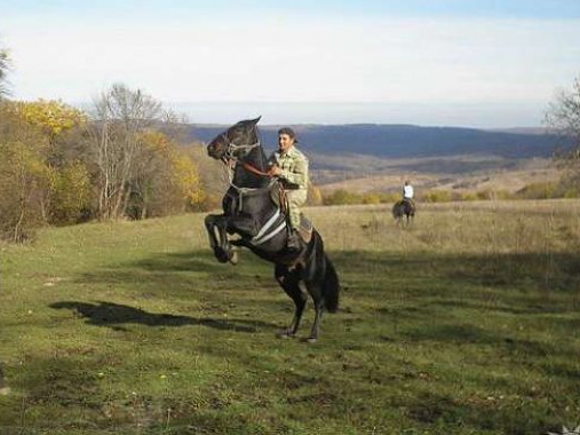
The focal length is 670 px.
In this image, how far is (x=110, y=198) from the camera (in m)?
57.3

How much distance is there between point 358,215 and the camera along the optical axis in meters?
43.1

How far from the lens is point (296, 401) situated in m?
7.91

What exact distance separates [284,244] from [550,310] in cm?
690

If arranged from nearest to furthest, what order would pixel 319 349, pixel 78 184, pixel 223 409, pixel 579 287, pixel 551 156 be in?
pixel 223 409
pixel 319 349
pixel 579 287
pixel 551 156
pixel 78 184

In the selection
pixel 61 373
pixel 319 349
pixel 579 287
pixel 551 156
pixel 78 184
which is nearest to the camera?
pixel 61 373

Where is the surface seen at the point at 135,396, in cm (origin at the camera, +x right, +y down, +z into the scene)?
(-185, 214, 797)

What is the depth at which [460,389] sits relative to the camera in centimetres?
854

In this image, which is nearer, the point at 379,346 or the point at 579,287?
the point at 379,346

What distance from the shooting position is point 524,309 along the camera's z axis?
14313mm

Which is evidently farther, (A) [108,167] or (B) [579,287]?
(A) [108,167]

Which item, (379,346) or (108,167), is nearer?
(379,346)

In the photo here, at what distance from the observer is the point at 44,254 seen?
2526cm

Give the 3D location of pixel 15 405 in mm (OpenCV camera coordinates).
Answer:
(-3111, 2133, 7516)

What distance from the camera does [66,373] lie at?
29.3 feet

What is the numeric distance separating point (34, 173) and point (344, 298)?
1105 inches

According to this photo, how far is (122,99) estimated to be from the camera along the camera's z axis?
191 ft

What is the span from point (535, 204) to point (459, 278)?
34532 mm

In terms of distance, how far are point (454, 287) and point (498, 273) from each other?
2879 mm

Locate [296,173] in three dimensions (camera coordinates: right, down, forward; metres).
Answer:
(0.11, -0.71, 10.80)

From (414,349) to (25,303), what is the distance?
8.76m

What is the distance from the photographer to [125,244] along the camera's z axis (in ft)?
99.0

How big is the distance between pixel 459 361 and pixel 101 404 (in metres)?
5.28
